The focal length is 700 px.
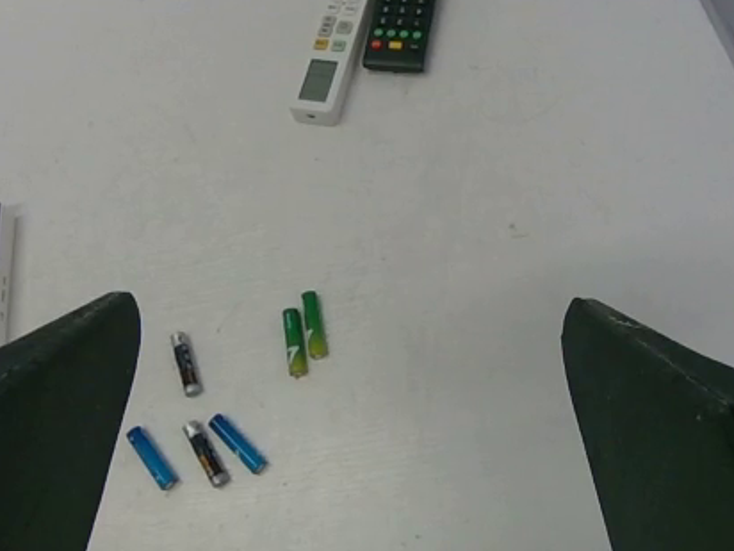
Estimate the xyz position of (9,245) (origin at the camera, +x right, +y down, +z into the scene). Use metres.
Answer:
(-0.261, -0.022, 0.507)

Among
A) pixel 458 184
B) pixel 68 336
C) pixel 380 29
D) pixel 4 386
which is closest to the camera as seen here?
pixel 4 386

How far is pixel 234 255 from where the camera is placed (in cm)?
48.6

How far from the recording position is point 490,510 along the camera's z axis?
405 mm

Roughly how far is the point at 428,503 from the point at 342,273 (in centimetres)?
15.3

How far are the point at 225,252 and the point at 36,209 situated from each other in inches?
6.22

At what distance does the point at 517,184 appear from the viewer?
0.48m

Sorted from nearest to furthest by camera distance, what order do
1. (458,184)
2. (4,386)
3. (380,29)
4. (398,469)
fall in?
(4,386), (398,469), (458,184), (380,29)

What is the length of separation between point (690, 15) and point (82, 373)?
53.4 centimetres

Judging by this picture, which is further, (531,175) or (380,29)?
(380,29)

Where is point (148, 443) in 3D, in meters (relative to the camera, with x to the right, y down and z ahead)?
(-0.134, 0.103, 0.438)

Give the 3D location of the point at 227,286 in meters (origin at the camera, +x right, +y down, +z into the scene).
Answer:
(-0.095, 0.007, 0.478)

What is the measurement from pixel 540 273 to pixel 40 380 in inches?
15.14

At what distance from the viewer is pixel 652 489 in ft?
0.35

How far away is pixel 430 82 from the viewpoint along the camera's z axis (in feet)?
1.70

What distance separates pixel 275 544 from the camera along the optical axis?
41.3 cm

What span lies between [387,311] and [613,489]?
33.5 centimetres

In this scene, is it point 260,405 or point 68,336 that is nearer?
point 68,336

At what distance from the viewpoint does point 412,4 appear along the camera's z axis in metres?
0.53

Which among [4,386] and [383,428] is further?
[383,428]

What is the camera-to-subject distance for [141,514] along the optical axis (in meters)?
0.43

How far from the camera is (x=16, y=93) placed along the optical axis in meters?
0.57

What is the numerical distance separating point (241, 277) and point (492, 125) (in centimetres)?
20.7
